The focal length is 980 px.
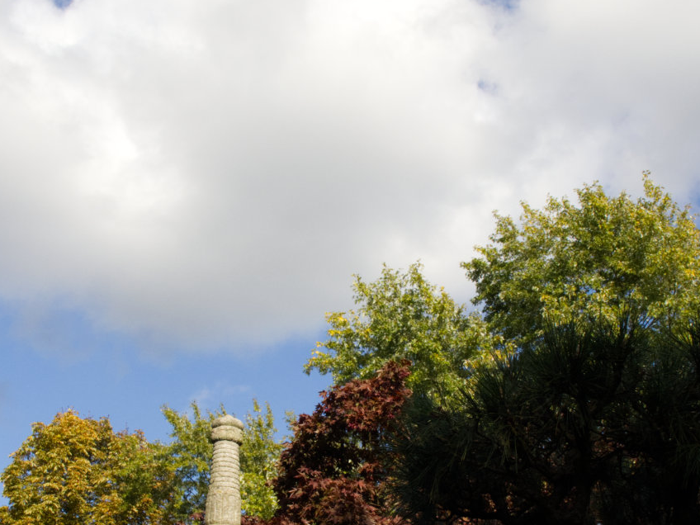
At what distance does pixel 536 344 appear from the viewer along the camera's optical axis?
31.7 feet

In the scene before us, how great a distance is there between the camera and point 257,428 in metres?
30.8

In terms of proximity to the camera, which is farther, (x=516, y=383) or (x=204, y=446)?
(x=204, y=446)

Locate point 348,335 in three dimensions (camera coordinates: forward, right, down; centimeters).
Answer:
(2728, -6, 205)

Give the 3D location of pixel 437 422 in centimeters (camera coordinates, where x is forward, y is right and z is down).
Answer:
(915, 80, 150)

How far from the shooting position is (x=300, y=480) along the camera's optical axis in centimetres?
1696

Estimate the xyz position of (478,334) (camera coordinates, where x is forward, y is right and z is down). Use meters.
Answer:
(25.08, 3.24, 1.85)

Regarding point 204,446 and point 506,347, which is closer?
point 506,347

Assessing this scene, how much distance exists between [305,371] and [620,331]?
19.8m

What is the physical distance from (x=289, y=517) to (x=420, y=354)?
9.61 meters

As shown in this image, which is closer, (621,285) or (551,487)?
(551,487)

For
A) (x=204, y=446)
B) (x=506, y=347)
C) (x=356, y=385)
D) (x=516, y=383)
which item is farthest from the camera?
(x=204, y=446)

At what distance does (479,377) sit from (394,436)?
59.7 inches

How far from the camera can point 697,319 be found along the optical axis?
29.8 ft

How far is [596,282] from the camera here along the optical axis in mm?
24048

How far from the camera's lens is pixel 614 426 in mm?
8919

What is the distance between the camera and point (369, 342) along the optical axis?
88.0 feet

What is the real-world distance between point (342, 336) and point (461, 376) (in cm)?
1548

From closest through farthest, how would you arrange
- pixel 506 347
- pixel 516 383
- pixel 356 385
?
pixel 516 383 < pixel 356 385 < pixel 506 347

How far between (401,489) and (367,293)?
60.5 feet

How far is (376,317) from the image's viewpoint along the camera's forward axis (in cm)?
2686

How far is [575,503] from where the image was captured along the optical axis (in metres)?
8.90

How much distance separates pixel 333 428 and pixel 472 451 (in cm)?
850
